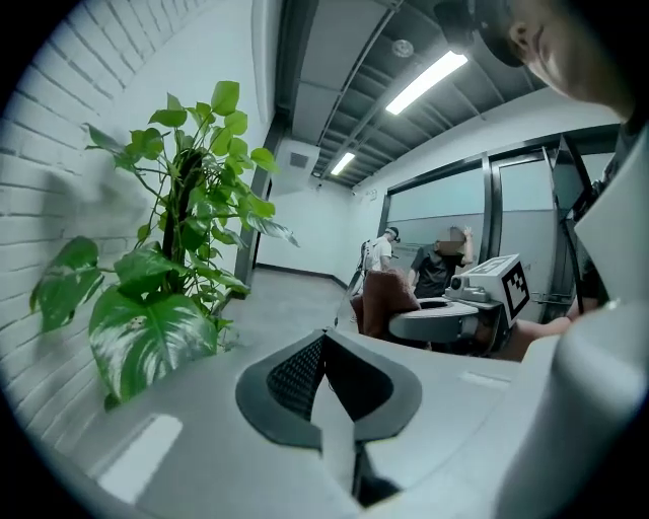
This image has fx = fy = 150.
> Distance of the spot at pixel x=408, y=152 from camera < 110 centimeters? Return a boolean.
false
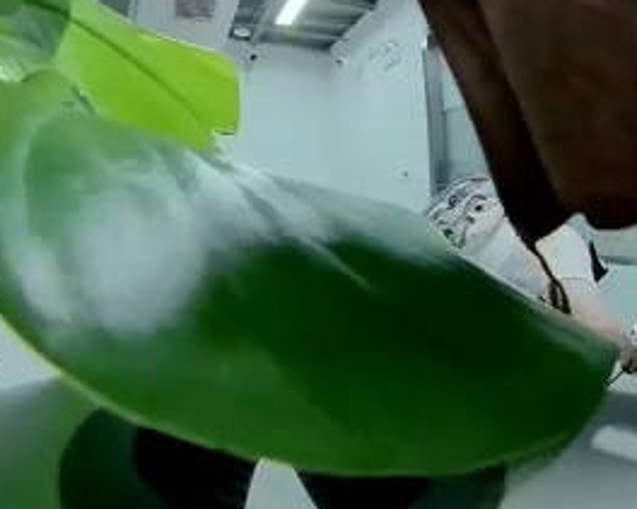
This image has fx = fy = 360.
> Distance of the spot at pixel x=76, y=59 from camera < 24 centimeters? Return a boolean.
true
